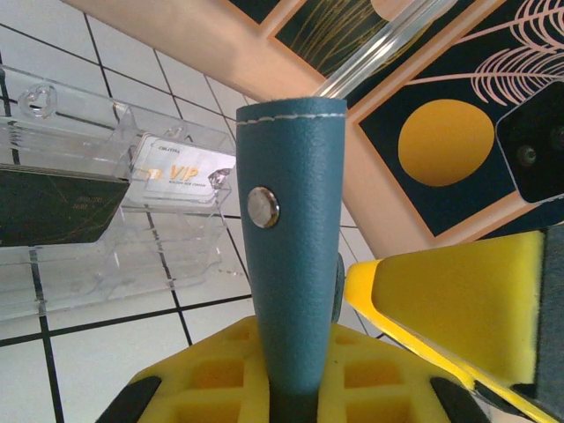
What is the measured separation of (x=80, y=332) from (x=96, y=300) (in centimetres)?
2.3

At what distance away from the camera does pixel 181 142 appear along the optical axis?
0.251 metres

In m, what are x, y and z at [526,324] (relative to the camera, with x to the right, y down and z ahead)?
(0.051, 0.023, 0.071)

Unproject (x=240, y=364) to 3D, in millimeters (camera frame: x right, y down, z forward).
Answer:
(-8, 30, 70)

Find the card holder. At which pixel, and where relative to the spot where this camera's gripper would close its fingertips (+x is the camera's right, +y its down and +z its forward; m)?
[295, 264], offset (0.001, -0.026, -0.040)

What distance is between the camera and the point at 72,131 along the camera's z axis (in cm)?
30.9

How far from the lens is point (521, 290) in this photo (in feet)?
0.239

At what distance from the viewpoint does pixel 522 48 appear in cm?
63.4

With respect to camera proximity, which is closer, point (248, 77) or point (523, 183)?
point (523, 183)

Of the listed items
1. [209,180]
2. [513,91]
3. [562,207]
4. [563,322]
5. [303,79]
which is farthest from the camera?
[303,79]

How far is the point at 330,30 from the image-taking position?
68.8cm

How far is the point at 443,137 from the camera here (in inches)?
27.48

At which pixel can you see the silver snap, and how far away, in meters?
(263, 207), 0.053 meters

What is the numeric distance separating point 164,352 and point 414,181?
614 mm

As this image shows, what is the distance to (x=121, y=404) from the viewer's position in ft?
0.187

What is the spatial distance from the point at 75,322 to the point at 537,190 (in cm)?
26.8

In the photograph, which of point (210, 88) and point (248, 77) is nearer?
point (210, 88)

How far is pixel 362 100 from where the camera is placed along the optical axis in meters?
0.804

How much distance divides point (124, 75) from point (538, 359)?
0.472 metres
